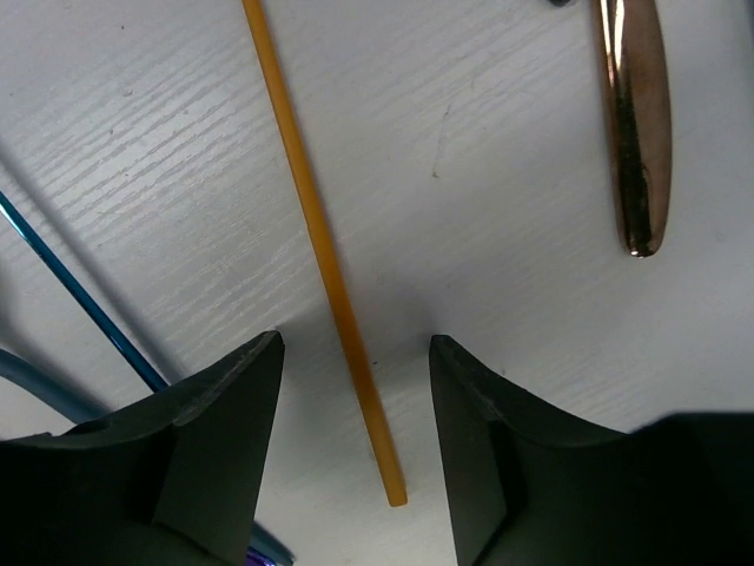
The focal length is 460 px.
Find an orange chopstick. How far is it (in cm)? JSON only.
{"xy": [319, 236], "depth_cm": 13.7}
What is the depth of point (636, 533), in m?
0.041
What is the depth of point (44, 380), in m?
0.144
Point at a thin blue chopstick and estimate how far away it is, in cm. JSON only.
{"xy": [83, 296], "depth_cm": 13.8}
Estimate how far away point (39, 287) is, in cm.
14.0
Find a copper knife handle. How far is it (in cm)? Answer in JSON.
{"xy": [633, 131], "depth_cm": 12.8}
